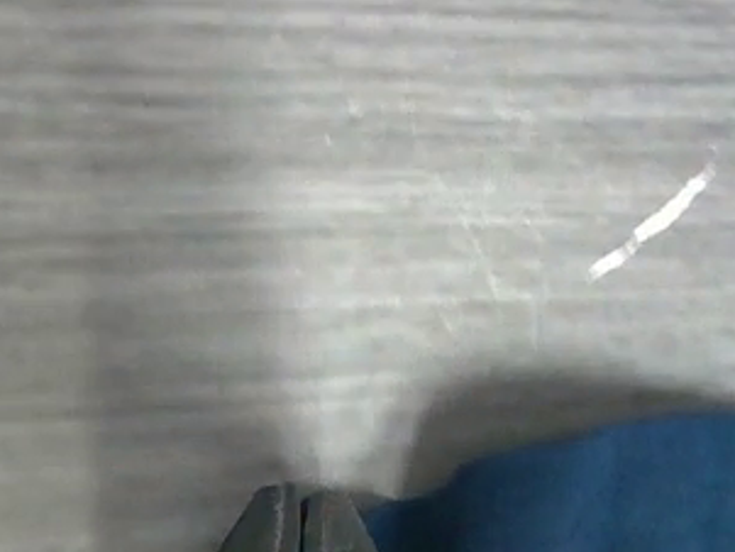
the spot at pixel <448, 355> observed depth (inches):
6.3
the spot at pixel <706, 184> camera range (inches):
6.6
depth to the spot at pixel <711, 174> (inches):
6.6
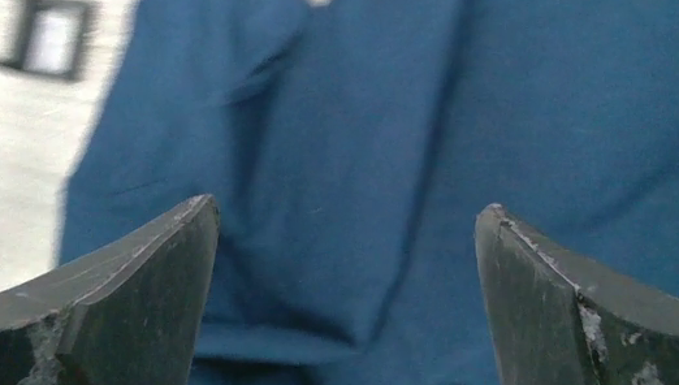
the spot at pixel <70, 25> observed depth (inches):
18.8
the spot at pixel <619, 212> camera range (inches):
11.4
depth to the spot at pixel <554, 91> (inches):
12.1
